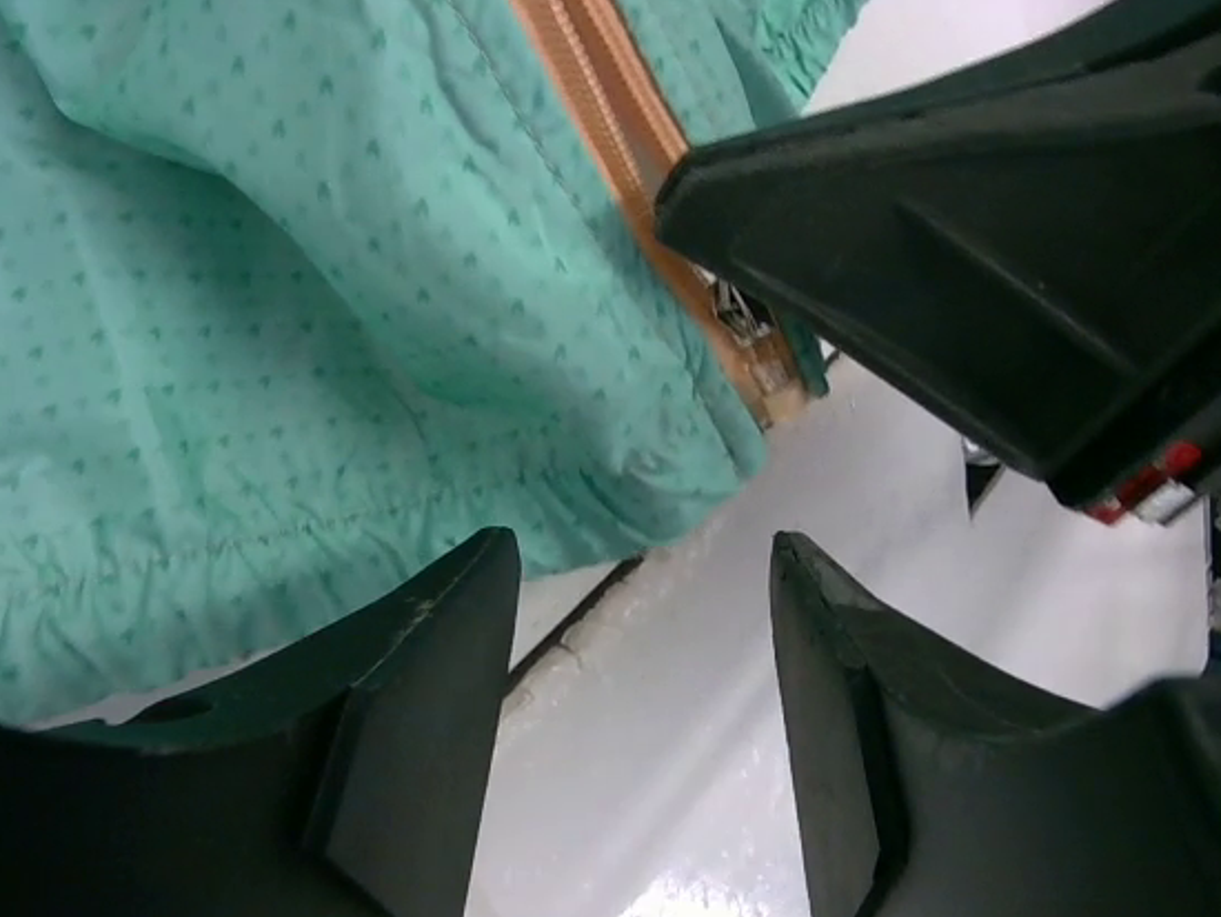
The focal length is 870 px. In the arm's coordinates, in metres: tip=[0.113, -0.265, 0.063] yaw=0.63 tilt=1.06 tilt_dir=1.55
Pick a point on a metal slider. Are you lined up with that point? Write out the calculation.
Metal slider: pixel (740, 311)
Going straight down, the gripper lands at: (473, 508)
Offset right in the picture ≈ 0.015 m
Offset up in the picture ≈ 0.039 m
Picture right, in the arm's axes = (cos(yaw), sin(yaw)) = (cos(0.63), sin(0.63)) = (0.808, 0.589)
Picture up, in the arm's axes = (-sin(yaw), cos(yaw)) = (-0.589, 0.808)
Move = offset right * picture right + offset up * picture up = 0.015 * (0.808, 0.589) + 0.039 * (-0.589, 0.808) = (-0.011, 0.040) m
Goal = tip + move = (0.113, -0.265) + (-0.011, 0.040) = (0.102, -0.225) m
Distance to move = sqrt((-0.011)^2 + 0.040^2) = 0.041 m
Lined up (within 0.02 m)? 0.041 >= 0.02, so no
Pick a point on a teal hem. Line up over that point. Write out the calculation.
Teal hem: pixel (289, 551)
Going straight down, the gripper lands at: (473, 508)
Offset right in the picture ≈ -0.035 m
Offset up in the picture ≈ -0.004 m
Picture right, in the arm's axes = (cos(yaw), sin(yaw)) = (cos(0.63), sin(0.63)) = (0.808, 0.589)
Picture up, in the arm's axes = (-sin(yaw), cos(yaw)) = (-0.589, 0.808)
Move = offset right * picture right + offset up * picture up = -0.035 * (0.808, 0.589) + (-0.004) * (-0.589, 0.808) = (-0.026, -0.024) m
Goal = tip + move = (0.113, -0.265) + (-0.026, -0.024) = (0.087, -0.289) m
Distance to move = sqrt((-0.026)^2 + (-0.024)^2) = 0.035 m
Already lined up (within 0.02 m)? 0.035 >= 0.02, so no
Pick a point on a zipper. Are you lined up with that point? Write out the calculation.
Zipper: pixel (602, 85)
Going straight down, the gripper lands at: (473, 508)
Offset right in the picture ≈ -0.004 m
Offset up in the picture ≈ 0.075 m
Picture right, in the arm's axes = (cos(yaw), sin(yaw)) = (cos(0.63), sin(0.63)) = (0.808, 0.589)
Picture up, in the arm's axes = (-sin(yaw), cos(yaw)) = (-0.589, 0.808)
Move = offset right * picture right + offset up * picture up = -0.004 * (0.808, 0.589) + 0.075 * (-0.589, 0.808) = (-0.047, 0.058) m
Goal = tip + move = (0.113, -0.265) + (-0.047, 0.058) = (0.066, -0.207) m
Distance to move = sqrt((-0.047)^2 + 0.058^2) = 0.075 m
Lined up (within 0.02 m)? 0.075 >= 0.02, so no
